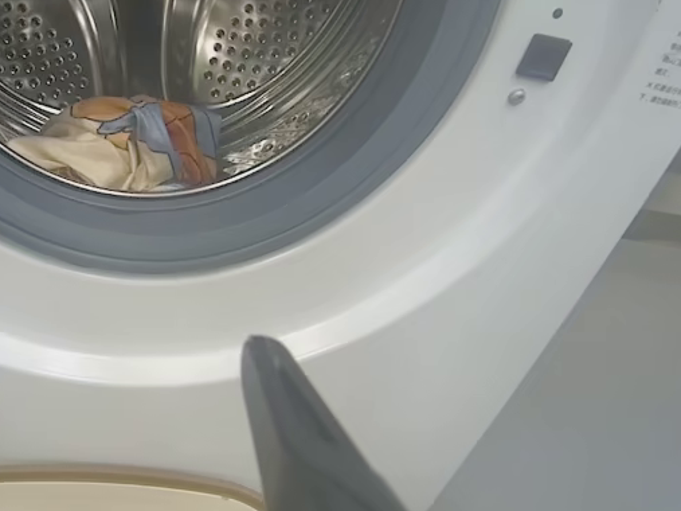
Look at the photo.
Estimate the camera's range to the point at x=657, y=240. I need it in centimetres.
143.3 cm
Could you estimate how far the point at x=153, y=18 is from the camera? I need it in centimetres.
62.9 cm
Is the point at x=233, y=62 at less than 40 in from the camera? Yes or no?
yes
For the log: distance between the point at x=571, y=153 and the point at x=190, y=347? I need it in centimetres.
24.6 cm
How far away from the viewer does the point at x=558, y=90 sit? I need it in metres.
0.393 m
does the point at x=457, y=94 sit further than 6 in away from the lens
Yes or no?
yes
